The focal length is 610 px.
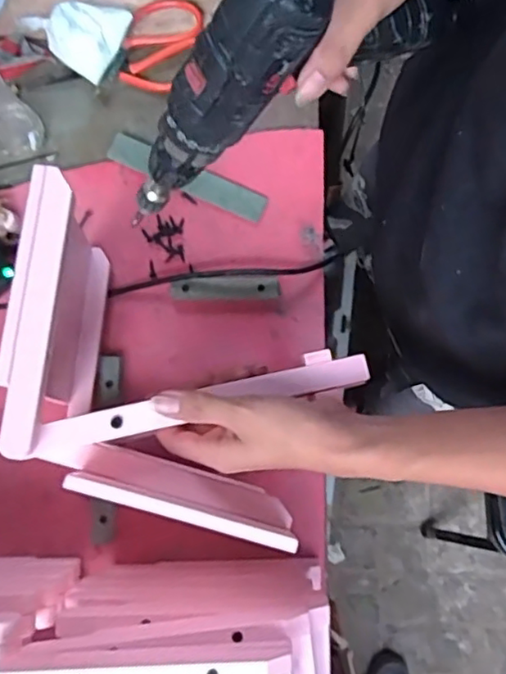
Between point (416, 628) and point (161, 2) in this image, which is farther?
point (416, 628)

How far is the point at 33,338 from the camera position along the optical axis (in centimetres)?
43.4

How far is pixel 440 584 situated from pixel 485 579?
9.9 centimetres

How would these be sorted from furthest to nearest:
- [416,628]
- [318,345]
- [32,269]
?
[416,628] → [318,345] → [32,269]

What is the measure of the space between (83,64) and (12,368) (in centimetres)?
38.5

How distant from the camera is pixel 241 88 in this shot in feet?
1.10

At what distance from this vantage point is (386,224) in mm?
458

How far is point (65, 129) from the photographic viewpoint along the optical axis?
26.49 inches

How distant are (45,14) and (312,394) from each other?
1.676 feet

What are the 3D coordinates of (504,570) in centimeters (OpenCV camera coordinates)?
(52.9, 48.2, 124.9)

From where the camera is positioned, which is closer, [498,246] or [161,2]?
[498,246]

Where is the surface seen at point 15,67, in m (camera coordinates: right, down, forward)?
(-0.244, -0.284, 0.653)

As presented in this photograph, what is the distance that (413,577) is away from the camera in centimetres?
124.9

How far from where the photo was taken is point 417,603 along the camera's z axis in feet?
4.08

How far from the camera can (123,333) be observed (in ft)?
2.06

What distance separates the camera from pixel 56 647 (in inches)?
17.71

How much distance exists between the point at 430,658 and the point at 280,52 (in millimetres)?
1278

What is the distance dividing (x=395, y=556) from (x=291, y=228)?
0.91m

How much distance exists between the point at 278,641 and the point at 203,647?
2.01 inches

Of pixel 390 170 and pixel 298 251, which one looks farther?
pixel 298 251

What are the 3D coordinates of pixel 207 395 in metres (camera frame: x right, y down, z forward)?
(-0.029, 0.039, 0.429)

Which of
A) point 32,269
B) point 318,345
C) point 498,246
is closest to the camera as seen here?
point 498,246

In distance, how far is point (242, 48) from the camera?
313mm
